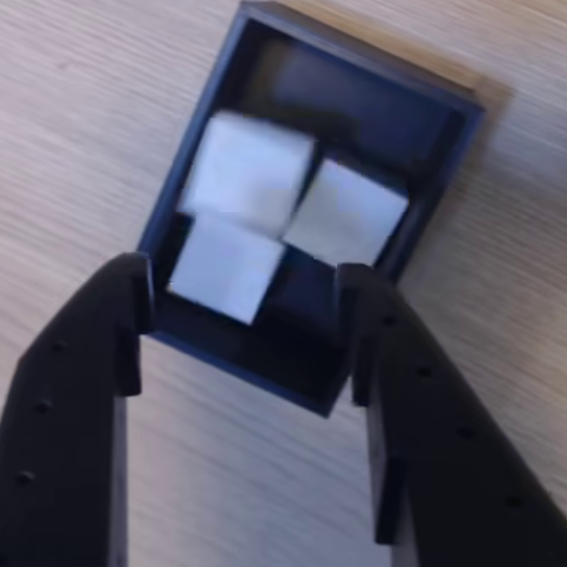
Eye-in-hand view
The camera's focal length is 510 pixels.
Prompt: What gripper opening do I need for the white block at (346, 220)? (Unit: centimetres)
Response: 2.2 centimetres

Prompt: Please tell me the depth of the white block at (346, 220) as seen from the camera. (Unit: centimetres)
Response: 12.0 centimetres

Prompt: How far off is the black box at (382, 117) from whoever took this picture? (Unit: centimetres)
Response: 12.9 centimetres

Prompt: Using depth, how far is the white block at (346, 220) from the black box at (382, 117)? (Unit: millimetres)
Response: 29 millimetres

